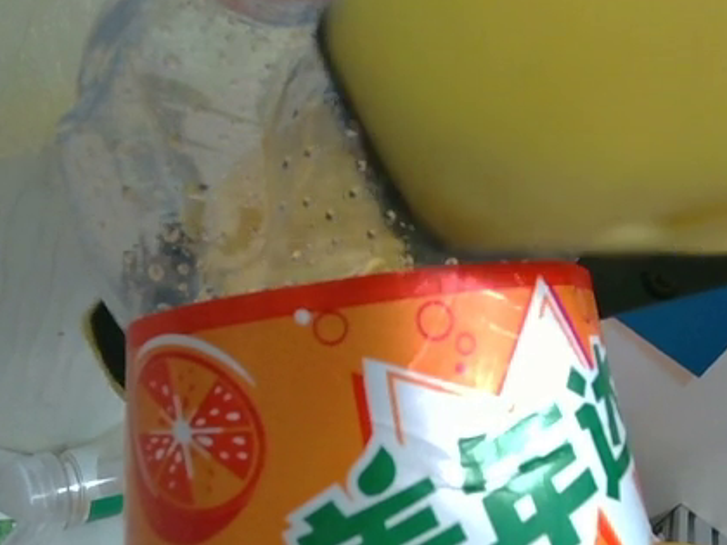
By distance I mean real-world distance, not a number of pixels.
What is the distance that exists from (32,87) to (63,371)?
0.503 ft

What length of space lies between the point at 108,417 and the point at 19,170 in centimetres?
15.8

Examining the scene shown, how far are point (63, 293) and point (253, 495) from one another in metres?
0.31

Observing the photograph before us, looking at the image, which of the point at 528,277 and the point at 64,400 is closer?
the point at 528,277

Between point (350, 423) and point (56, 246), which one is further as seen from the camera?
point (56, 246)

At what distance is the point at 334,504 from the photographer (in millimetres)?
48

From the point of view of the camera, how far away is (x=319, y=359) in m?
0.05

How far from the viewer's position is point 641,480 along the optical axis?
67.9 cm

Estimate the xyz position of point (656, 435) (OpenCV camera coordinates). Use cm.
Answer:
(29.9, 16.5, 65.8)

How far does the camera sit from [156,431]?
0.06 meters

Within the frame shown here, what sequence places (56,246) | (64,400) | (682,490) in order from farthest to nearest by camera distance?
(682,490), (64,400), (56,246)

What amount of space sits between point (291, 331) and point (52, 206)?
284mm

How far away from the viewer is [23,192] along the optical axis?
30.1 cm

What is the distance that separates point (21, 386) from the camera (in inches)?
14.55

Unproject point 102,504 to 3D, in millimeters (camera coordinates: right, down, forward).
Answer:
(-136, 122, 360)

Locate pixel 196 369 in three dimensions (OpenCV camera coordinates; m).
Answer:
(-0.013, 0.007, 0.052)

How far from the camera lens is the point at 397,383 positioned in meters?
0.05

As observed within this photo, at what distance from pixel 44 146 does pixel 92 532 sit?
8.45 inches

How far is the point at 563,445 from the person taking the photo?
5.4 centimetres

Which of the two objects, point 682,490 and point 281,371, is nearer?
point 281,371

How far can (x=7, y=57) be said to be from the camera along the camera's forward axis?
0.27 meters

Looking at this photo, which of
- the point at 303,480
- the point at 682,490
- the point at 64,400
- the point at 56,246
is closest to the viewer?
the point at 303,480
